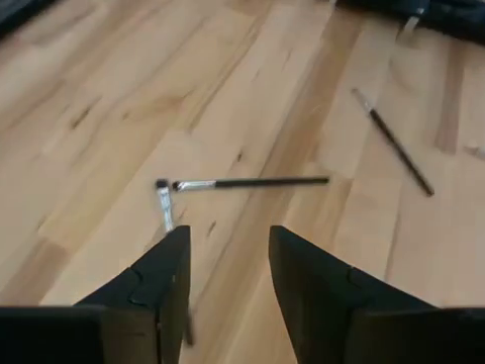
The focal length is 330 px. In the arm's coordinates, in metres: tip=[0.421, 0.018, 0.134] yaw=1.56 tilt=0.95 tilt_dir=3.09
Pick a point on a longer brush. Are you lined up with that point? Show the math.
Longer brush: pixel (249, 182)
Going straight down, the gripper lands at: (206, 327)
Offset right in the image ≈ 0.039 m
Offset up in the image ≈ 0.119 m
Image right, in the arm's axes = (cos(yaw), sin(yaw)) = (cos(1.56), sin(1.56)) = (0.011, 1.000)
Image up, in the arm's axes = (-sin(yaw), cos(yaw)) = (-1.000, 0.011)
Move = offset right * image right + offset up * image up = 0.039 * (0.011, 1.000) + 0.119 * (-1.000, 0.011) = (-0.119, 0.040) m
Goal = tip + move = (0.421, 0.018) + (-0.119, 0.040) = (0.302, 0.058) m
Distance to move = sqrt((-0.119)^2 + 0.040^2) = 0.126 m
Lined up (within 0.02 m)? 0.126 >= 0.02, so no
